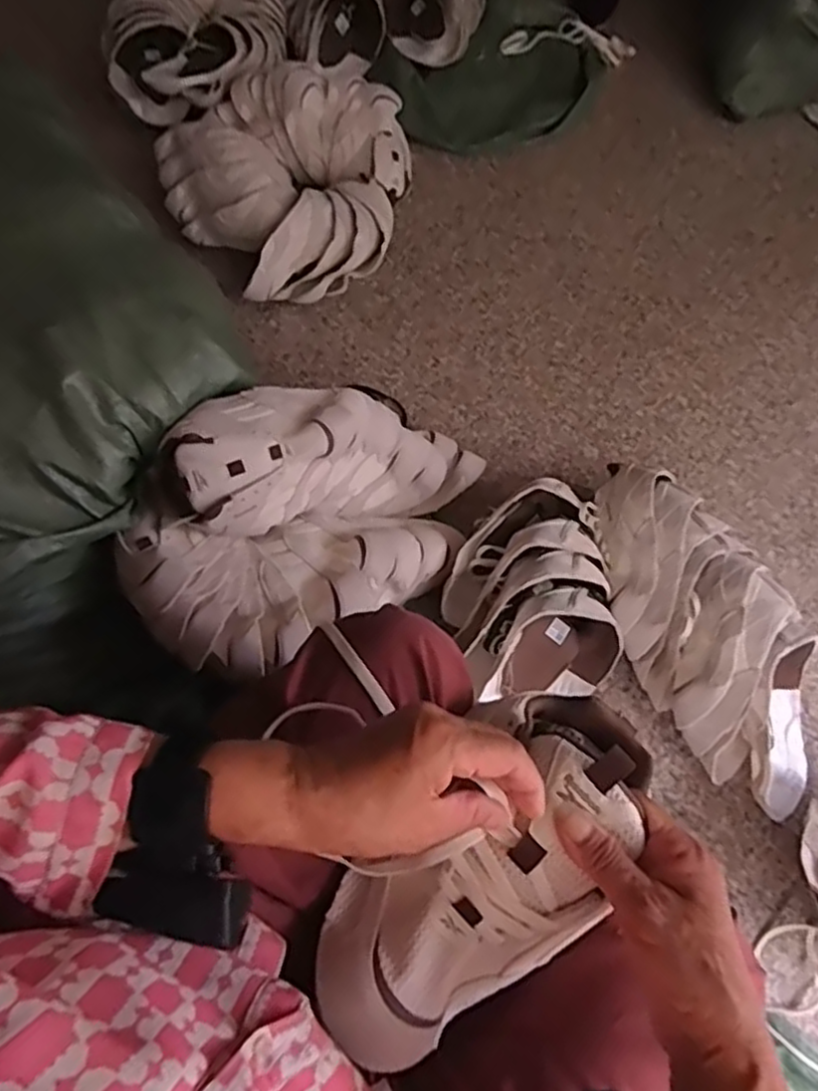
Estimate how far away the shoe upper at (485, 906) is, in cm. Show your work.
Edges: (618, 718), (350, 1059)
Real span ≈ 25.1 cm
Span in the image = √((618 - 350)² + (1059 - 718)²) = 434 px
Focal length ≈ 670 px
Depth = focal length · real span / span in the image = 670 · 25.1 / 434 = 38.7 cm
